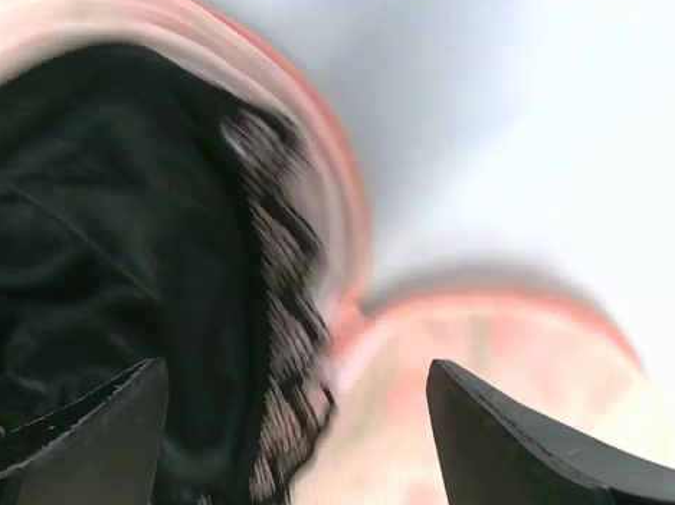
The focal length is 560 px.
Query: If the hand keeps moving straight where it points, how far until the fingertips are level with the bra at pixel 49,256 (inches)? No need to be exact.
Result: Approx. 2 in
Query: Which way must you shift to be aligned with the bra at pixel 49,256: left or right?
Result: Left
